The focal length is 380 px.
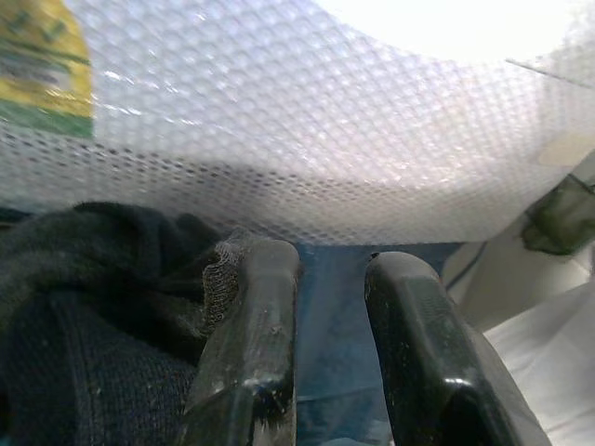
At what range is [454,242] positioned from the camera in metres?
0.393

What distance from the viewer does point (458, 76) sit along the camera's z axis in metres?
0.228

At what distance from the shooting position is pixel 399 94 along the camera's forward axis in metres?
0.222

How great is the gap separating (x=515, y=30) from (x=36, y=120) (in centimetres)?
27.0

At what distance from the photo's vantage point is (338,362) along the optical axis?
417mm

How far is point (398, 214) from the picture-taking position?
0.306 meters

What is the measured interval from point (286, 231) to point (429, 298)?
224mm

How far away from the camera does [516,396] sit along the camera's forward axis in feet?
0.168

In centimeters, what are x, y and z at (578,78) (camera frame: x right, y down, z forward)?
(20.0, -10.4, 26.4)

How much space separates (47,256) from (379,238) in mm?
264

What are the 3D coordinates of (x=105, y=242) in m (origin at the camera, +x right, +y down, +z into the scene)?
(-0.056, 0.005, 0.109)

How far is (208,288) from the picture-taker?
10.8 centimetres

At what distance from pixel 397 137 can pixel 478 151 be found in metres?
0.081

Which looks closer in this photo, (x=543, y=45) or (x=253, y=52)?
(x=253, y=52)

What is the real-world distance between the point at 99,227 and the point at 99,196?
5.28 inches

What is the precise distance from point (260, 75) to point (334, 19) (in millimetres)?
45

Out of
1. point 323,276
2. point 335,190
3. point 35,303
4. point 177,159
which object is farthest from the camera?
point 323,276

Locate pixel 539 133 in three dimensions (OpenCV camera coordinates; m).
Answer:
(0.191, -0.072, 0.294)

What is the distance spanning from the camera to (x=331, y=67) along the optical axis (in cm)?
20.0

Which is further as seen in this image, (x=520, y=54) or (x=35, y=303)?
(x=520, y=54)

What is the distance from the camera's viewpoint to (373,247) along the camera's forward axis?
0.332 metres

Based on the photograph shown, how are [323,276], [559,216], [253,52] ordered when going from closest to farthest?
[253,52] → [323,276] → [559,216]

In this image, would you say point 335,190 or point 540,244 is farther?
point 540,244
